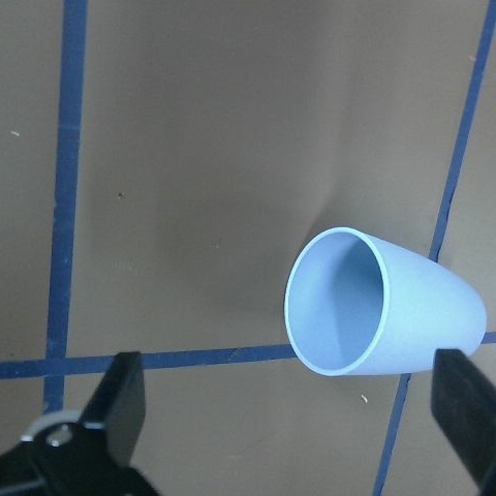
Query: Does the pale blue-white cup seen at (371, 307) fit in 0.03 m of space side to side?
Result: No.
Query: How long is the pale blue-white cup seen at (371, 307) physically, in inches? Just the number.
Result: 4.4
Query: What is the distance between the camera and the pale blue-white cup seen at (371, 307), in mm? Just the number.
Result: 296
